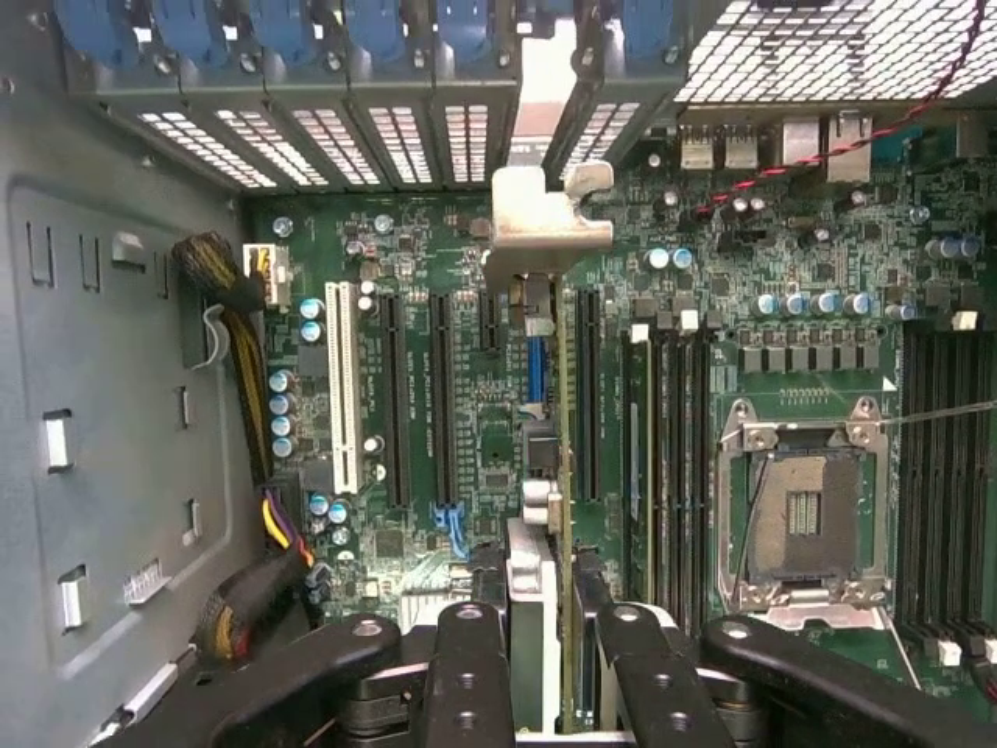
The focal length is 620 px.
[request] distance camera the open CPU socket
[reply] 0.269m
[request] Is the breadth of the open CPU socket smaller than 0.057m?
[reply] No
